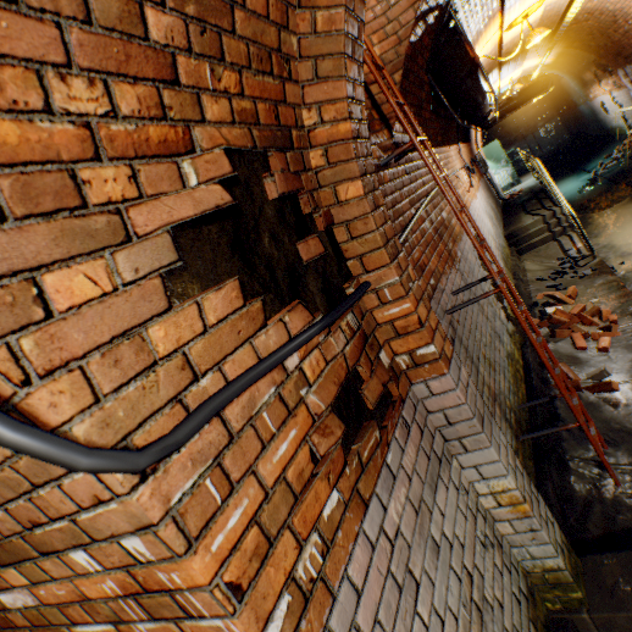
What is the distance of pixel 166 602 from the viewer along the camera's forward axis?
102cm

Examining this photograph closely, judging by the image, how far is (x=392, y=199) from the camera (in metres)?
2.91

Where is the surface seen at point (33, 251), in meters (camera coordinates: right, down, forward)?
(-0.52, -0.12, 0.75)

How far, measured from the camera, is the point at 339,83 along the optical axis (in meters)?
1.60

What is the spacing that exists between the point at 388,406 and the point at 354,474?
0.44 meters

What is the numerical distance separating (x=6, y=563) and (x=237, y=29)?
1.84 m

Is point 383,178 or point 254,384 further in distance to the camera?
point 383,178

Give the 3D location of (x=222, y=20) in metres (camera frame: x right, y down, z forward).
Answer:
(-0.29, -0.94, 1.19)

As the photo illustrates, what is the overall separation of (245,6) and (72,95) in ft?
2.62

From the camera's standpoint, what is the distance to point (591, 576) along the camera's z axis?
2276 millimetres

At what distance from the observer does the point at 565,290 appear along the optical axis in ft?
21.7

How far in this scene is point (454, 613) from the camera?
1.58 meters

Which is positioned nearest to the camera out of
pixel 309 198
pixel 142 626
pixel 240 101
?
pixel 142 626

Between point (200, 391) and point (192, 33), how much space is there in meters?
1.00

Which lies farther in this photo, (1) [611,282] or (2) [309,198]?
(1) [611,282]

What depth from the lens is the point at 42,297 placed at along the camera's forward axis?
761 mm

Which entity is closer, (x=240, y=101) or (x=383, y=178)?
(x=240, y=101)

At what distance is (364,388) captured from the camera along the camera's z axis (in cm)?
164

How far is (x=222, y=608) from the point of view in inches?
36.5

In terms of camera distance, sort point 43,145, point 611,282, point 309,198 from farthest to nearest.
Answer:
point 611,282 > point 309,198 > point 43,145

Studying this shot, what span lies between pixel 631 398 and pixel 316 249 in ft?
13.2

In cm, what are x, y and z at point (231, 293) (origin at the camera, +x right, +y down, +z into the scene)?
(-24, -7, 112)

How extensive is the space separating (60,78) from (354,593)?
1516 mm
